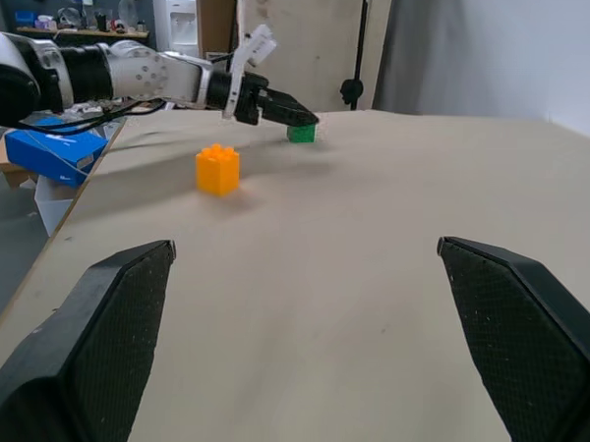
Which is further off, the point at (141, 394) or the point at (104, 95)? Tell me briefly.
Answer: The point at (104, 95).
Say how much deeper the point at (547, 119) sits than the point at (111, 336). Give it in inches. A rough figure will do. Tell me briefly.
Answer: Roughly 28 inches farther from the camera.
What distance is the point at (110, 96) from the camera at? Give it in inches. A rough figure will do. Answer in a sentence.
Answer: It's roughly 16 inches from the lens.
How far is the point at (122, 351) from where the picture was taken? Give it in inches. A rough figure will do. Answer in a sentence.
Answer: It's about 3 inches away.
